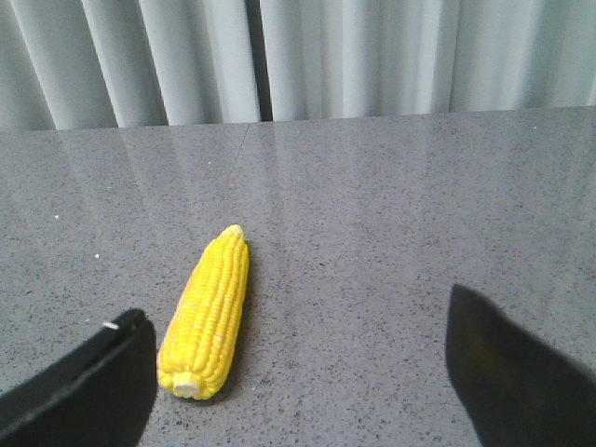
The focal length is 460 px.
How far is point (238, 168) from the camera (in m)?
0.623
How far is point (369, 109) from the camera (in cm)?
74.4
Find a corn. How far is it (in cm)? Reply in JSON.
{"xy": [196, 354], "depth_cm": 30.6}
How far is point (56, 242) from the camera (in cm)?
50.0
